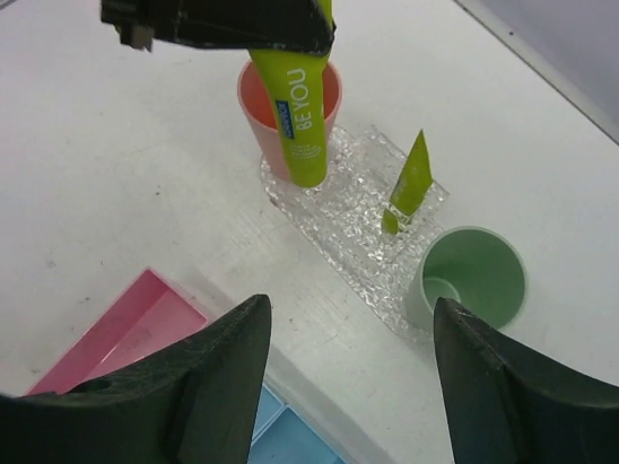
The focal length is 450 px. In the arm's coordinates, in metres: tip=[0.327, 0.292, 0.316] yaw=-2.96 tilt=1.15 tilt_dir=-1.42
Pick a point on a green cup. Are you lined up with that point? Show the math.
Green cup: pixel (470, 265)
Where the gripper would land if it went straight down: (329, 353)
Error right in the image ≈ 0.127 m
Error up in the image ≈ 0.077 m
Image right, in the arm's axes = (cos(yaw), sin(yaw)) = (cos(-2.96), sin(-2.96)) = (-0.984, -0.181)
Image up, in the arm's axes = (-sin(yaw), cos(yaw)) = (0.181, -0.984)
Move = error right · image right + error up · image up = 0.127 · (-0.984, -0.181) + 0.077 · (0.181, -0.984) = (-0.111, -0.099) m
Goal = tip + move = (0.327, 0.292) + (-0.111, -0.099) = (0.216, 0.193) m
Distance to move = √((-0.111)² + (-0.099)²) = 0.149 m
Lined up (within 0.02 m)? 0.149 ≥ 0.02, so no
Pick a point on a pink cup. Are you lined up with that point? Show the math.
Pink cup: pixel (254, 99)
Where the gripper would land if it went straight down: (329, 353)
Error right in the image ≈ -0.076 m
Error up in the image ≈ 0.220 m
Image right, in the arm's axes = (cos(yaw), sin(yaw)) = (cos(-2.96), sin(-2.96)) = (-0.984, -0.181)
Image up, in the arm's axes = (-sin(yaw), cos(yaw)) = (0.181, -0.984)
Move = error right · image right + error up · image up = -0.076 · (-0.984, -0.181) + 0.220 · (0.181, -0.984) = (0.115, -0.203) m
Goal = tip + move = (0.327, 0.292) + (0.115, -0.203) = (0.442, 0.089) m
Distance to move = √(0.115² + (-0.203)²) = 0.233 m
Lined up (within 0.02 m)? 0.233 ≥ 0.02, so no
